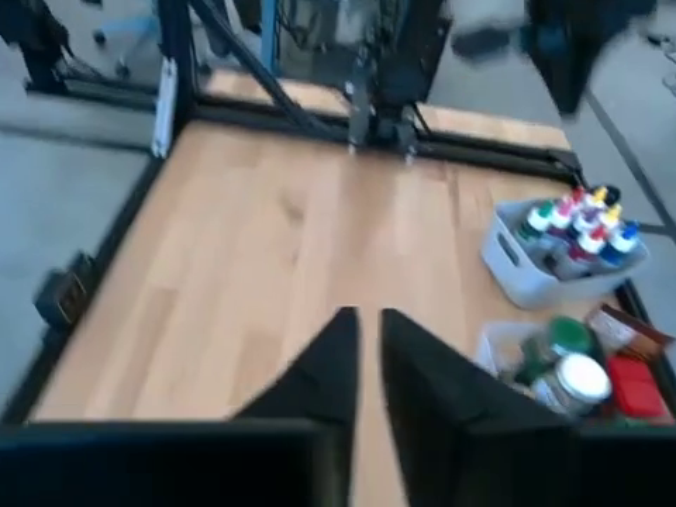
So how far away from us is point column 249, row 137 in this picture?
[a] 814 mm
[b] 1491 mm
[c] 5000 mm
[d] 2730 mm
[a]
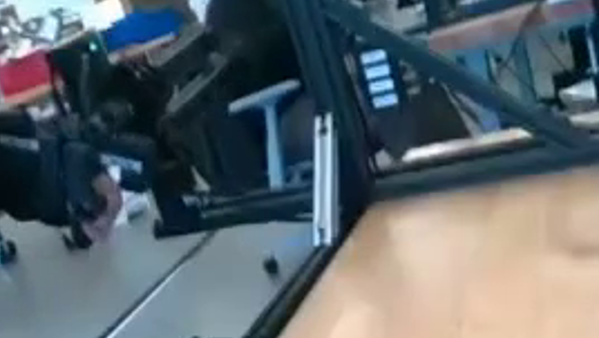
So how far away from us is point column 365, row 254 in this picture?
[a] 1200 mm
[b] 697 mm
[b]
